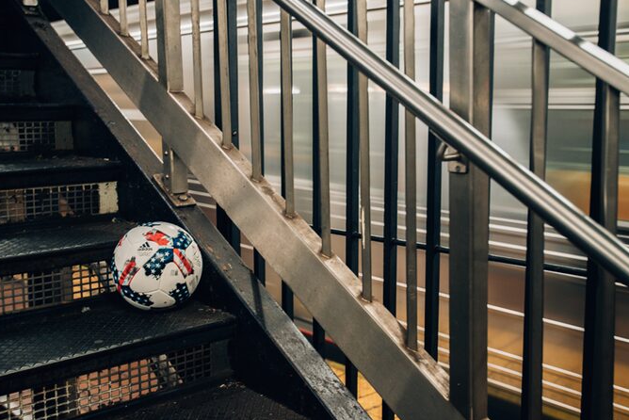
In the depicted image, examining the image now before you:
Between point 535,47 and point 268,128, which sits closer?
point 535,47

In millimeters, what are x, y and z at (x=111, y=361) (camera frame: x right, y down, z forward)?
(-570, 424, 1705)

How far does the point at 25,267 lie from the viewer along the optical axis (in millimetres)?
1858

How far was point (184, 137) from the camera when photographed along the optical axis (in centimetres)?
200

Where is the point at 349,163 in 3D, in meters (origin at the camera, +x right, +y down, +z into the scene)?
(0.11, -0.14, 1.90)

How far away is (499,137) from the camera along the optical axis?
3315mm

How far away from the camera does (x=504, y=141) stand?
3290 mm

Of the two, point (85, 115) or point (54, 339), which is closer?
point (54, 339)

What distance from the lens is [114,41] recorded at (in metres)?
2.25

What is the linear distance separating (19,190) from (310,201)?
2.37 m

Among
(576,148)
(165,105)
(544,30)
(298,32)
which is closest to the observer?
(544,30)

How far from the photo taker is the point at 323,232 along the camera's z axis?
166 centimetres

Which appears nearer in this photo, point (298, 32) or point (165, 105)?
point (165, 105)

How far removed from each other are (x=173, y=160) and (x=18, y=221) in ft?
1.99

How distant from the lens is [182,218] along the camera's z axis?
2.09 metres

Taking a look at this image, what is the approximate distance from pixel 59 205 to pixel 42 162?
176 mm

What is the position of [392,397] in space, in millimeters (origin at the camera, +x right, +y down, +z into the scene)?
(198, 480, 1582)

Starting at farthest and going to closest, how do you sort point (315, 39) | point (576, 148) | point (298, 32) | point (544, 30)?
1. point (298, 32)
2. point (576, 148)
3. point (315, 39)
4. point (544, 30)

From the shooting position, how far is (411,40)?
1.45m

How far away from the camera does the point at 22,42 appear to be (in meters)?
2.78

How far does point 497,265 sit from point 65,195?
230 cm

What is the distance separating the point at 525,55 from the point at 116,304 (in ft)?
7.75

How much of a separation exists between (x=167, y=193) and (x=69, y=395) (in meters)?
0.75
